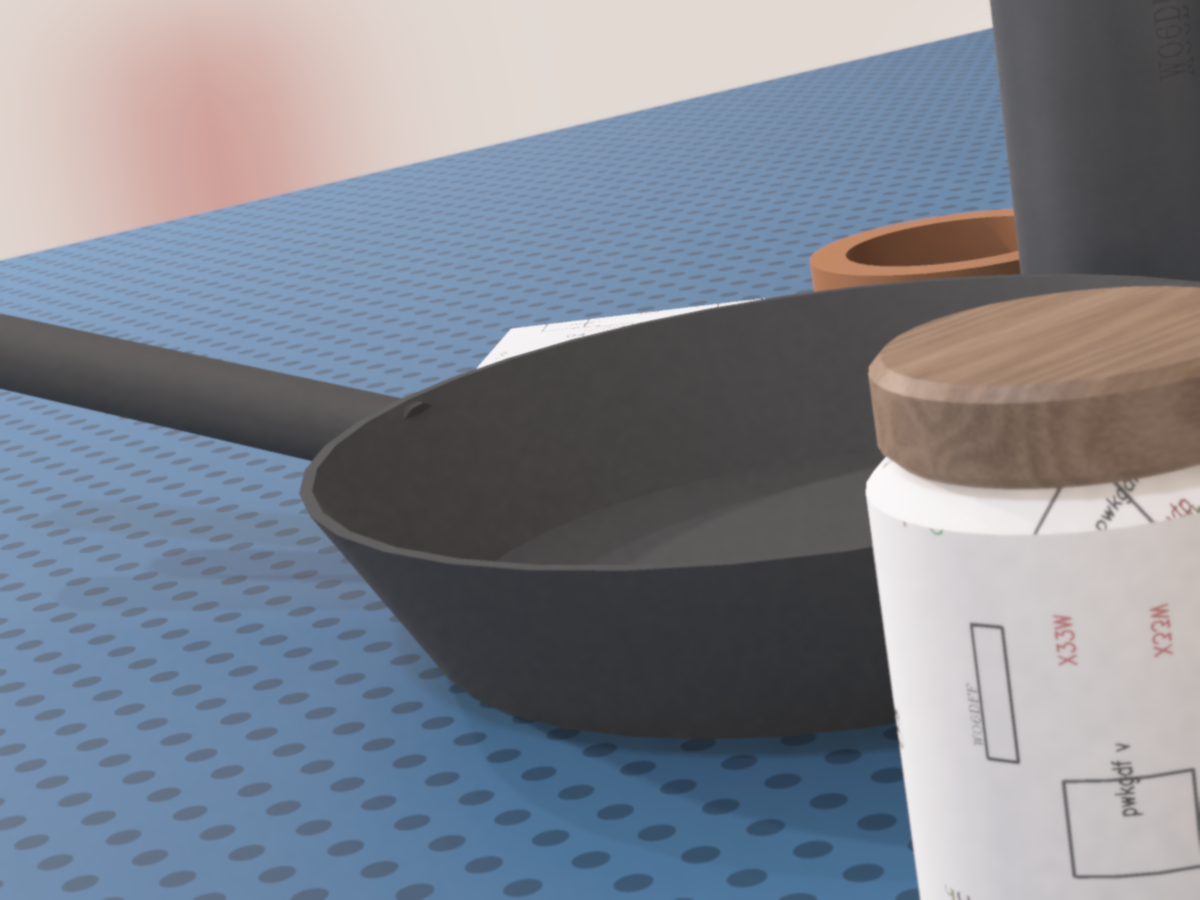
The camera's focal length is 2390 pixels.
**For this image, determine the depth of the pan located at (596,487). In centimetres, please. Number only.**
64.5

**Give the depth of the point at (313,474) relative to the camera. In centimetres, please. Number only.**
56.1

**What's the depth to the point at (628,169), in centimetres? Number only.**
127.8

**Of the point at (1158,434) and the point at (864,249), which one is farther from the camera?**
point at (864,249)

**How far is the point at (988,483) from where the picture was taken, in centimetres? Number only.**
33.2

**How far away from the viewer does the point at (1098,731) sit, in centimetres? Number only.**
33.2

